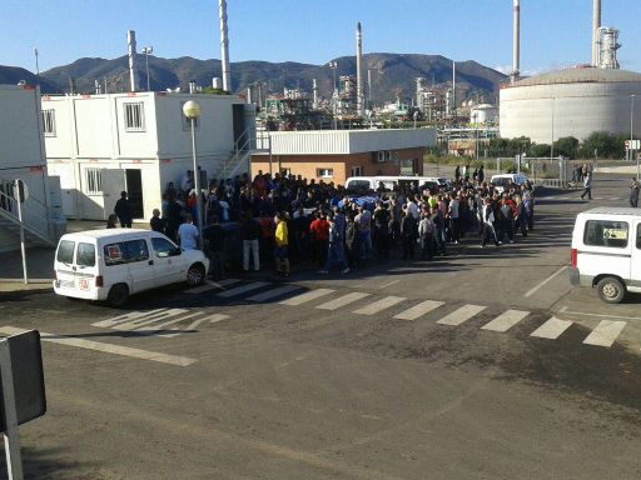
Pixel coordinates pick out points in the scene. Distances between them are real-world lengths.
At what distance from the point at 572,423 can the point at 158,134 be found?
71.0ft

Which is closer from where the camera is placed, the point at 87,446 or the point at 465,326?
the point at 87,446

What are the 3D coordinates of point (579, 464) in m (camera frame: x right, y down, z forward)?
(2.79, 2.43, 7.65)

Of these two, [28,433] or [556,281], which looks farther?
[556,281]

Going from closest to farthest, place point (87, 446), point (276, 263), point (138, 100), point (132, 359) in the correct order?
point (87, 446)
point (132, 359)
point (276, 263)
point (138, 100)

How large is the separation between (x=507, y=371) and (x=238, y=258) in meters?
10.3

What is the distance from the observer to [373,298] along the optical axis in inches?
642

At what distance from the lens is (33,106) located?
23.8m

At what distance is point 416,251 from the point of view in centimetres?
2309

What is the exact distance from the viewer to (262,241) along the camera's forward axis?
66.9 feet

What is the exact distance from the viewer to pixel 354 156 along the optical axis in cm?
4115

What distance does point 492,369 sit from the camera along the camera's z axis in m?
11.1

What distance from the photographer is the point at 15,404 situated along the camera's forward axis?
434 cm

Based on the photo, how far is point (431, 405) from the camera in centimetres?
950

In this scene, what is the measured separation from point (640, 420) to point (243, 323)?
7.69 meters

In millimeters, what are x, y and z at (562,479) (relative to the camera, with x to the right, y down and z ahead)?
(2492, 2466, 7289)

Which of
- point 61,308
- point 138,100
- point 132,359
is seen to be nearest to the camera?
point 132,359

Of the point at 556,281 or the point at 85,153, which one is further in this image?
the point at 85,153

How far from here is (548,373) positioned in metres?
10.9

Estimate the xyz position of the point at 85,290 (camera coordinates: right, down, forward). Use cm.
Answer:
(-497, 107, 1527)

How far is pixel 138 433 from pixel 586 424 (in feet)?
18.2

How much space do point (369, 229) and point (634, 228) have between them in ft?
26.5

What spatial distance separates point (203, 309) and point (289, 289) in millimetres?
2629
